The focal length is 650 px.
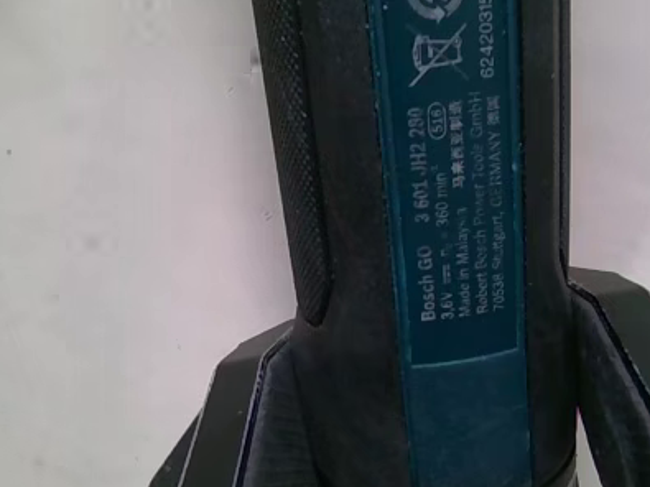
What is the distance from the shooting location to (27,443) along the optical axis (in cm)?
13.7

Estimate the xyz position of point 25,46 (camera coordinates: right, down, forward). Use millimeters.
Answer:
(-47, -31, 108)

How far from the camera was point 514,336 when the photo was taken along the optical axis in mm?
73

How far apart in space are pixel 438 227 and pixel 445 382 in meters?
0.02

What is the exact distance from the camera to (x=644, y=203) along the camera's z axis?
0.10m

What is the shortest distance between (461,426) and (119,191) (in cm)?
7.0

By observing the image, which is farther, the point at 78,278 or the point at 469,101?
the point at 78,278

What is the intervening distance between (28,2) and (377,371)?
79 mm

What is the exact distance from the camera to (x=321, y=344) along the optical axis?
8.0cm

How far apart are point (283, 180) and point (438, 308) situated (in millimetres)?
24

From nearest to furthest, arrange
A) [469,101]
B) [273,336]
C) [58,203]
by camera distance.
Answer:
[469,101] < [273,336] < [58,203]

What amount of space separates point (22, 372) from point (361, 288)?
0.288ft

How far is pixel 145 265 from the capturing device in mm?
117

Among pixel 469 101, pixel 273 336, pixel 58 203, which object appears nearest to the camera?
pixel 469 101

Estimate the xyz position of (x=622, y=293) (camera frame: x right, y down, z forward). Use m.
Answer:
(0.037, 0.006, 0.077)

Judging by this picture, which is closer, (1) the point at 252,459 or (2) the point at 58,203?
(1) the point at 252,459

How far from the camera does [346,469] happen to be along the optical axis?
83mm

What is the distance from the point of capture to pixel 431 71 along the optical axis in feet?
0.22

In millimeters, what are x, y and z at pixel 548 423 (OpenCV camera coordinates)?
(28, 23, 79)

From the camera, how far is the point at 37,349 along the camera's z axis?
0.13 meters

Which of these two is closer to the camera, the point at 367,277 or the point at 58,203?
the point at 367,277

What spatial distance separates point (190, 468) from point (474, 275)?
0.120 ft

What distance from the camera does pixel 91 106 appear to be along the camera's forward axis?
10.9 centimetres
